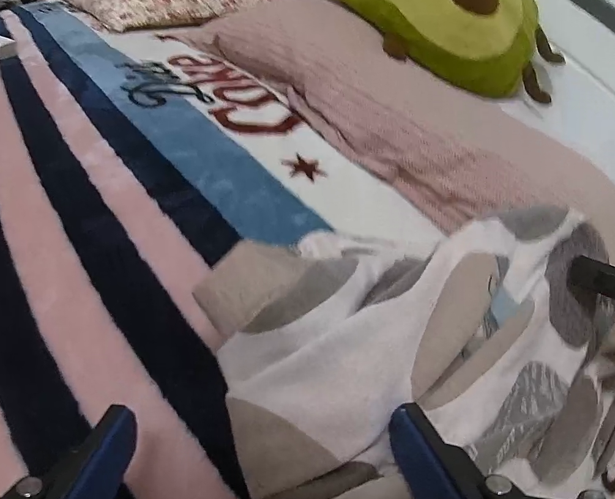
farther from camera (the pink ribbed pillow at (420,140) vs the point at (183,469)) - the pink ribbed pillow at (420,140)
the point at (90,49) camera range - 41 centimeters
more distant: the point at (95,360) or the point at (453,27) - the point at (453,27)
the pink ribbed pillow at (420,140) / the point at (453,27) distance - 27 centimeters
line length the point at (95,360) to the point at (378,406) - 12 centimeters
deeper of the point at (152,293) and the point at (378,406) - the point at (152,293)
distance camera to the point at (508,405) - 12 centimeters
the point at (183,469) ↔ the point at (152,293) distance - 9 centimeters
